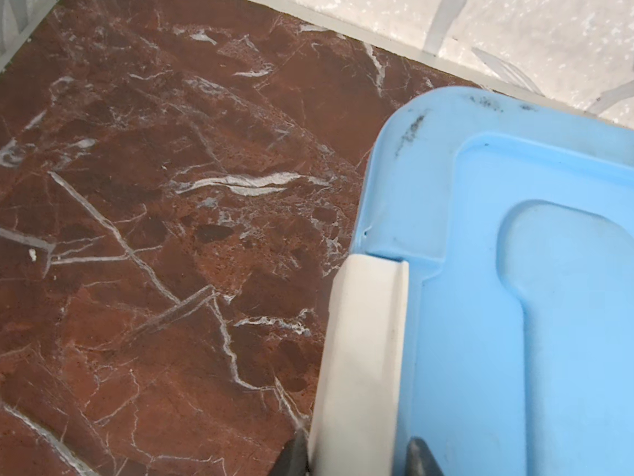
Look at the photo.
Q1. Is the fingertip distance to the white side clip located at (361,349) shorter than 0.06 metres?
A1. Yes.

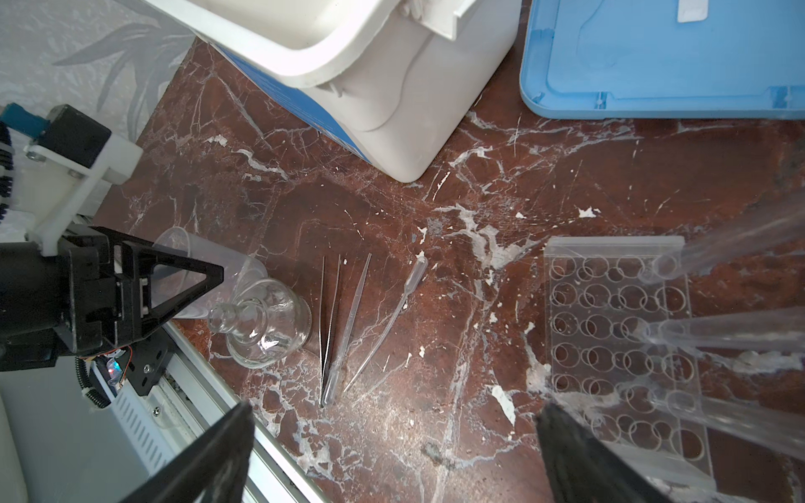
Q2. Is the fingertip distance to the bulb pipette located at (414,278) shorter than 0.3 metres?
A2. Yes.

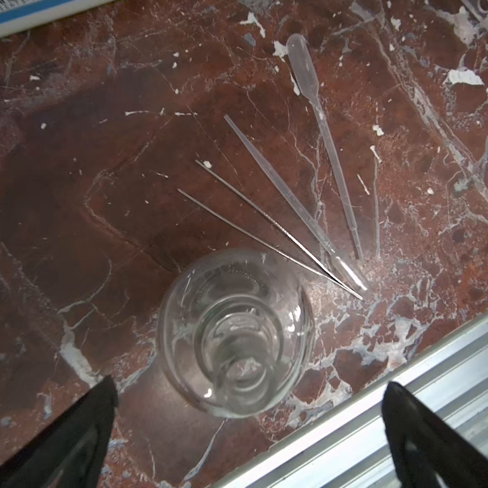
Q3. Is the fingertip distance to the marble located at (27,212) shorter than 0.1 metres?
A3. No.

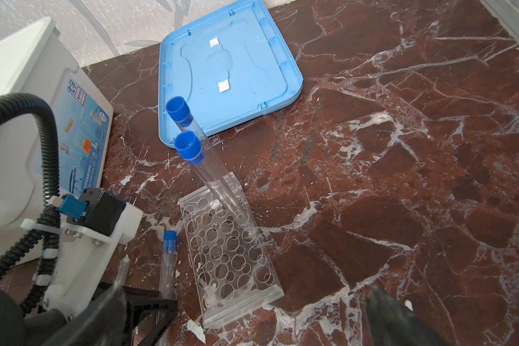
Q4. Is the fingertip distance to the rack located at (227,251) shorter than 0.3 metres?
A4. Yes.

